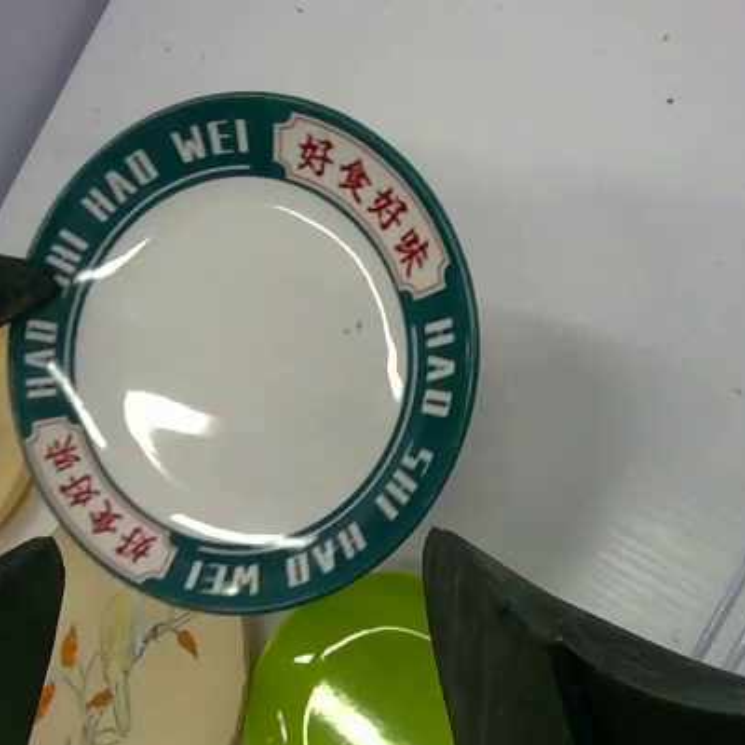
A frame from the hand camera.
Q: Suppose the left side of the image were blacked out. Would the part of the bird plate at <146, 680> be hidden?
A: yes
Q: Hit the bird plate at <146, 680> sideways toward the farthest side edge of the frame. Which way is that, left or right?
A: right
